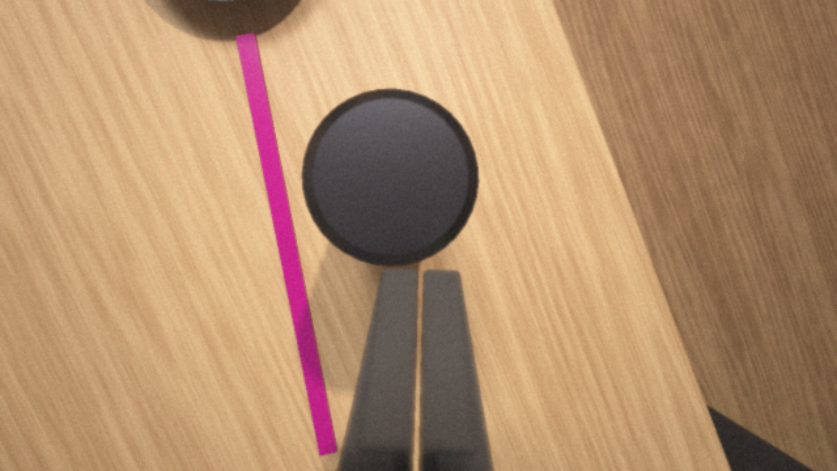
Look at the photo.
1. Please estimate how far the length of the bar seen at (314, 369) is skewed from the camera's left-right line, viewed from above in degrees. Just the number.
80
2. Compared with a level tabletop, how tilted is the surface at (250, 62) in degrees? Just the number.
0
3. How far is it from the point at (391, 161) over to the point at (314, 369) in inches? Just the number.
6.9
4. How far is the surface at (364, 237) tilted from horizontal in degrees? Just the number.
0
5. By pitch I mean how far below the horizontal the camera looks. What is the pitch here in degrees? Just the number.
85
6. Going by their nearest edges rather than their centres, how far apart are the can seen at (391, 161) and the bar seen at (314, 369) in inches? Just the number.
1.3
